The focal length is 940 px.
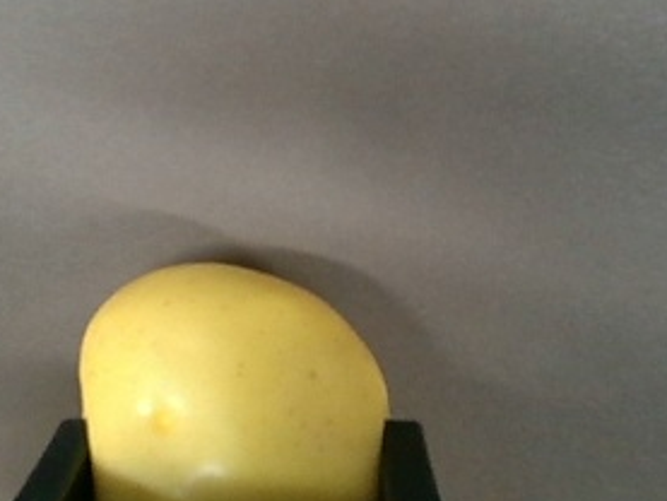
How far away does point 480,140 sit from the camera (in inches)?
6.11

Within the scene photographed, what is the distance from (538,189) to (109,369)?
0.249ft

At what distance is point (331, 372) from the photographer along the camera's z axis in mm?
149

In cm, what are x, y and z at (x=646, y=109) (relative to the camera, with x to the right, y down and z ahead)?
(5.1, -2.3, 15.3)

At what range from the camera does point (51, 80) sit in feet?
0.500

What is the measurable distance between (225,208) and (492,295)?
49 millimetres

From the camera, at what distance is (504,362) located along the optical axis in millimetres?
170

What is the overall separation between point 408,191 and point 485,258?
0.71 inches

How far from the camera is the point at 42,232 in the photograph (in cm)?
16.2

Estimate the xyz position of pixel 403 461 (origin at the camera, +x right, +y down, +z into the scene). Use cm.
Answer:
(1.1, 3.2, 14.9)

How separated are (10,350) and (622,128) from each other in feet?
0.375

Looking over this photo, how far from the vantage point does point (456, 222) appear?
0.160 metres

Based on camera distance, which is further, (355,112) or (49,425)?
(49,425)

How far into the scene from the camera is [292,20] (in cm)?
14.8

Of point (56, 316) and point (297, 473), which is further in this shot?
point (56, 316)

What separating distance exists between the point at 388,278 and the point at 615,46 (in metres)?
0.054

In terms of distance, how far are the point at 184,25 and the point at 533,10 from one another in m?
0.056

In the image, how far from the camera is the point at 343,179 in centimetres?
15.8

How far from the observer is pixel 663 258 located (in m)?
0.162

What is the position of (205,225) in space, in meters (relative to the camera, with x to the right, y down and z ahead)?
(-0.022, -0.005, 0.161)

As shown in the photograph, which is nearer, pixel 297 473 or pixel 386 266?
pixel 297 473
